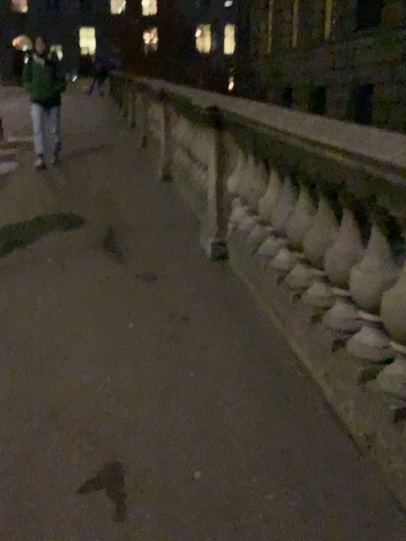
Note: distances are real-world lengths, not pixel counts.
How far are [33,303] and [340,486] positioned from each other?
2231mm

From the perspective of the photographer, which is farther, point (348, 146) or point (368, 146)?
point (348, 146)

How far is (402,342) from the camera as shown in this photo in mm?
1903

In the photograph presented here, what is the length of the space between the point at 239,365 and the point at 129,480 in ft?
2.86

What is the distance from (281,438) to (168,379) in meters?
0.65

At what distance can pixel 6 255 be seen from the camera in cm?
454

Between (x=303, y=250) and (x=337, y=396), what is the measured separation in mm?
768

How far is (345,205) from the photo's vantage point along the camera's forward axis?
2379 millimetres

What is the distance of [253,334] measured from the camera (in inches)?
121

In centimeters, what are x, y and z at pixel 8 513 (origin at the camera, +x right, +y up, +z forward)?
(-61, -77, 192)

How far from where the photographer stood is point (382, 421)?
1995mm

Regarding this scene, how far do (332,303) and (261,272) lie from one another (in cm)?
88

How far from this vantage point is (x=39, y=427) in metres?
2.37

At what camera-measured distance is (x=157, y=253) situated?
4.42m

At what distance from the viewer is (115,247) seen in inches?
182

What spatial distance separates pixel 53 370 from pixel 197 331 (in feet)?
2.47

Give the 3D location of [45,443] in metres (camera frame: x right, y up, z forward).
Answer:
(-0.59, -0.64, 2.26)

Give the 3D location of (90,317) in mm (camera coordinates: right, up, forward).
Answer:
(-626, -262, 3356)

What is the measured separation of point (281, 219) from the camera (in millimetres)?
3117
